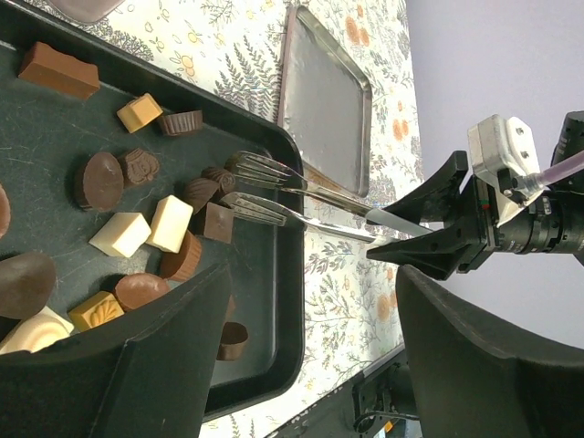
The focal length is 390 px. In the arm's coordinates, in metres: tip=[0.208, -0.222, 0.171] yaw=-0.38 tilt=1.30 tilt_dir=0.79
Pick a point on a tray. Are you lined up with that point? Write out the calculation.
Tray: pixel (15, 130)
Spot straight below the gripper: (97, 285)
Offset right in the image ~ -0.056 m
Offset up in the image ~ 0.081 m
Image right, in the arm's axes = (cos(yaw), sin(yaw)) = (cos(-0.38), sin(-0.38)) = (0.929, -0.371)
Image up, in the arm's axes = (-sin(yaw), cos(yaw)) = (0.371, 0.929)
Move = offset right * image right + offset up * image up = -0.056 * (0.929, -0.371) + 0.081 * (0.371, 0.929) = (-0.022, 0.096) m
Target = tip + move = (0.208, -0.222) + (-0.022, 0.096) = (0.186, -0.126) m
Length of the move = sqrt((-0.022)**2 + 0.096**2) = 0.098 m
Lined up (within 0.02 m)? 0.098 >= 0.02, so no
